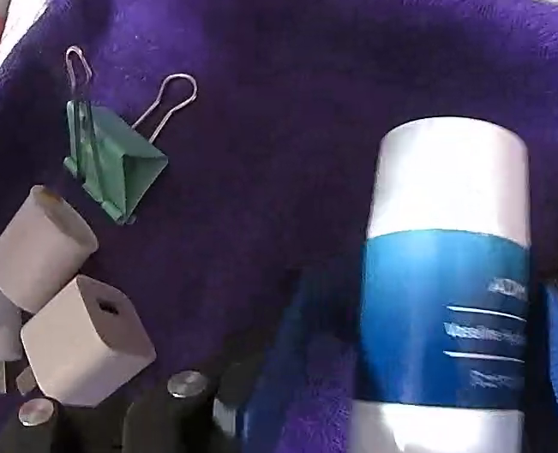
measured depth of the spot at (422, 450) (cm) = 9.0
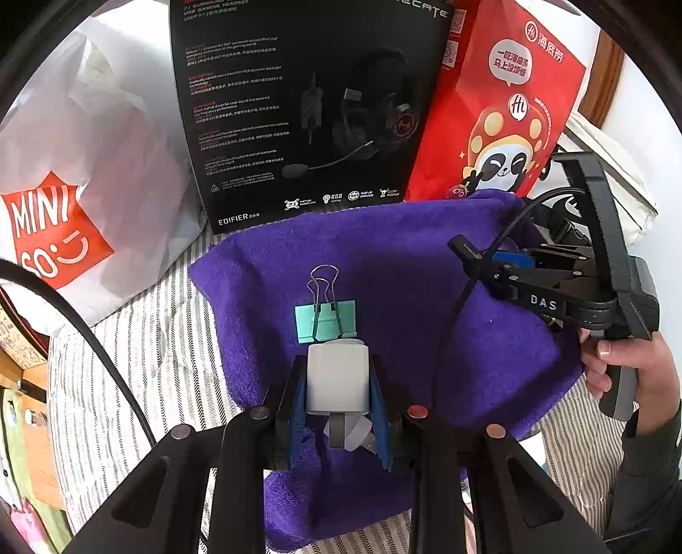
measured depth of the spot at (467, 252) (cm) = 23.1
